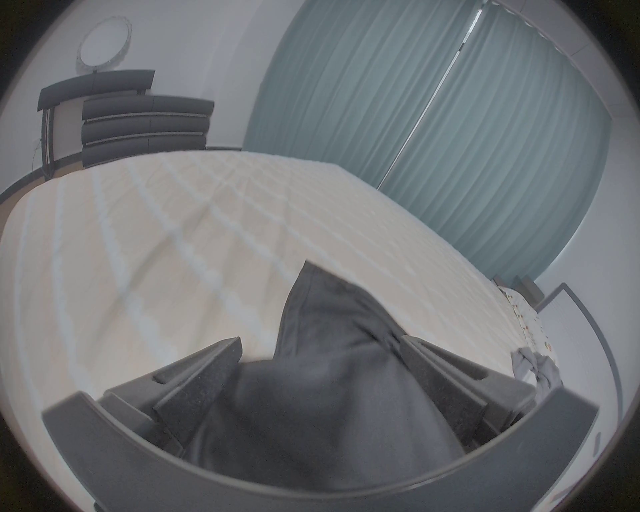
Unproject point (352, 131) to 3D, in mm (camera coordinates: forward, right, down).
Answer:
(1269, 280, -1064)

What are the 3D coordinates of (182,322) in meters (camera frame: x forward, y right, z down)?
(0.116, -0.114, 0.055)

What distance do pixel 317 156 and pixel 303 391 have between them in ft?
5.736

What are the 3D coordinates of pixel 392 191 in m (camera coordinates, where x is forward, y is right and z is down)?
(1.323, 0.612, -0.543)

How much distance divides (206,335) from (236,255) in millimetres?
100

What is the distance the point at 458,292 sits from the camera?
42.7 cm

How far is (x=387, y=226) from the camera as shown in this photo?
544 millimetres

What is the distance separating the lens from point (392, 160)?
1.222 m

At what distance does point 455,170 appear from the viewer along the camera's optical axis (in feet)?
3.326

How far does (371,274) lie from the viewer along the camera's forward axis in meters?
0.291

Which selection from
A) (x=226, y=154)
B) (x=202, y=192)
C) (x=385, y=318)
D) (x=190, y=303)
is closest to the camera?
(x=190, y=303)

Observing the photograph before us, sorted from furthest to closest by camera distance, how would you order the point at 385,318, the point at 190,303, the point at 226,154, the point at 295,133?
the point at 295,133 → the point at 226,154 → the point at 385,318 → the point at 190,303

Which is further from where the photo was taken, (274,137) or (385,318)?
(274,137)

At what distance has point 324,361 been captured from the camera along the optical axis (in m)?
0.144

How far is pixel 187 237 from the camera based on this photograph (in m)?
0.178

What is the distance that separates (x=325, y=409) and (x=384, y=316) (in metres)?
0.143

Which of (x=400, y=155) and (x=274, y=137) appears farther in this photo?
(x=274, y=137)

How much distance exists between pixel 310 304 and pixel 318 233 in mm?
158

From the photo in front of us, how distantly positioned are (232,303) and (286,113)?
6.514 ft

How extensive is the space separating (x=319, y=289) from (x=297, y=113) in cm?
187.4

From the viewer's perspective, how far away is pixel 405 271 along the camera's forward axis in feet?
1.166

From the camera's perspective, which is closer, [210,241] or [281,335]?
[281,335]

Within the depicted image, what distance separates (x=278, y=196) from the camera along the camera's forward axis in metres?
0.359
